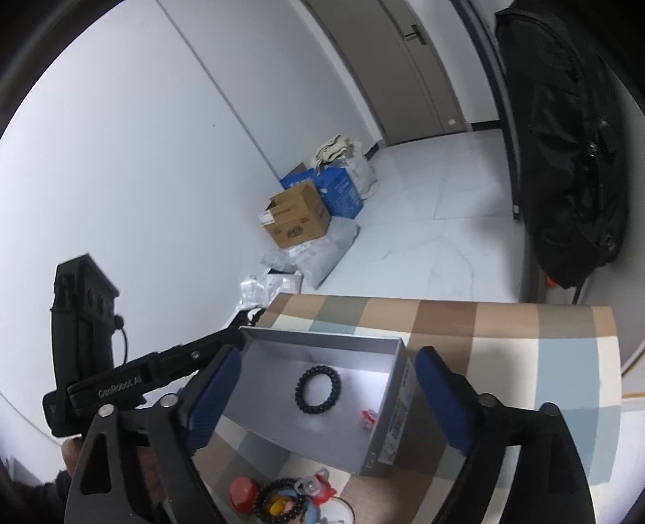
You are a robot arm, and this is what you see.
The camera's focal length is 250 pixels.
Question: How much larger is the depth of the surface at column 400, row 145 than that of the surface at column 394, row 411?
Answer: 75.2 in

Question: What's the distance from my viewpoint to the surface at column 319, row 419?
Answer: 8.0 in

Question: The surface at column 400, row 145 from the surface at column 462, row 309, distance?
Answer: 91.7 in

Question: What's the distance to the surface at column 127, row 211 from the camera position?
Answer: 27.1 in

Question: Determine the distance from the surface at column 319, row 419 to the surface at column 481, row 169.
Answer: 59.2 in

